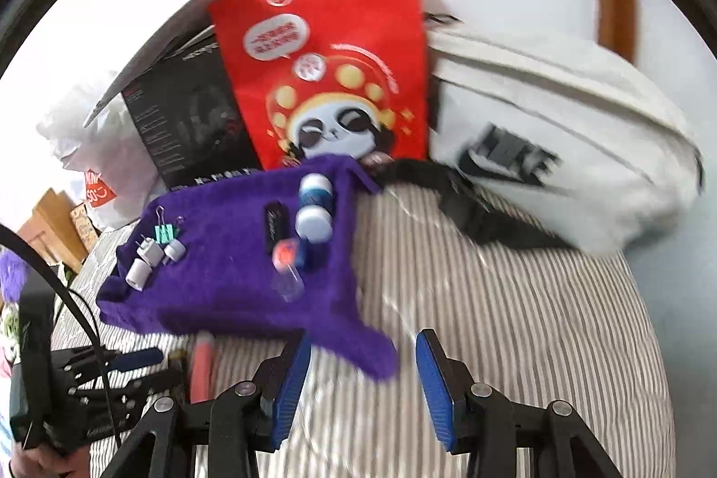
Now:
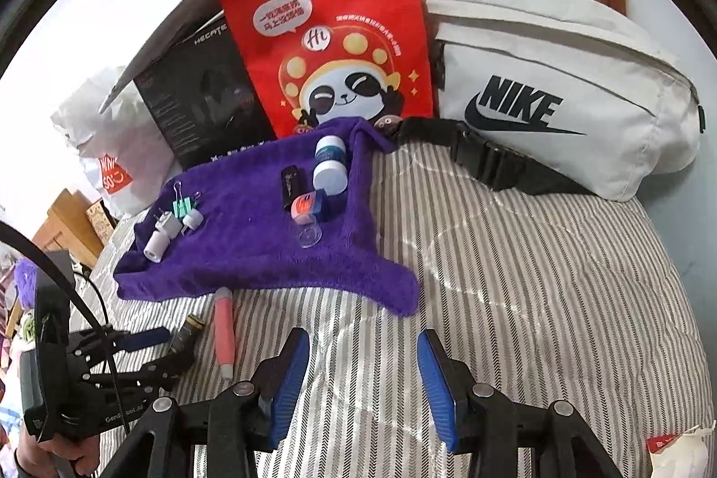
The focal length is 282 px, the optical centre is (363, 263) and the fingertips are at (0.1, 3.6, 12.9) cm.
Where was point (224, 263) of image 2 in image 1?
[205, 304]
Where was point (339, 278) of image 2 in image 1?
[319, 336]
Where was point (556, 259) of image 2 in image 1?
[533, 326]
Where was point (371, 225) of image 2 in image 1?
[352, 282]
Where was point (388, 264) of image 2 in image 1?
[366, 330]
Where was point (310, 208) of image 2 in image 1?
[292, 258]
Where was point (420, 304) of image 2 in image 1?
[396, 372]
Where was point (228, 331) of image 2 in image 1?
[210, 378]
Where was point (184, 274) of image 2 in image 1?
[166, 310]
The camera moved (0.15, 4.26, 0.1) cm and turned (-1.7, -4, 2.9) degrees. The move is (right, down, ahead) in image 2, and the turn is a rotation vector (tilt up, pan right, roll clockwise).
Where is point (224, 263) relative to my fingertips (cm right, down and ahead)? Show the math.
Same point in image 1: (205, 304)
Lens distortion: too large to triangulate
Depth by eye ≈ 22.2 cm
Right of the camera ≈ -12.0 cm
Down from the camera ≈ 0.0 cm
Offset = (right, down, depth) − fingertips = (-12.0, 0.0, 22.2) − (0.1, 3.6, 12.9) = (-12.1, -3.6, 9.3) cm
Would the fingertips close on that exact spot? no
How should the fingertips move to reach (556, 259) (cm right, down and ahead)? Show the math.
Same point in image 1: (533, 326)
Lens distortion: too large to triangulate
Depth by eye ≈ 19.7 cm
Right of the camera ≈ 16.2 cm
Down from the camera ≈ -0.3 cm
Offset = (right, down, depth) − fingertips = (16.2, -0.3, 19.7) − (0.1, 3.6, 12.9) = (16.1, -3.9, 6.8) cm
Would the fingertips close on that exact spot? no
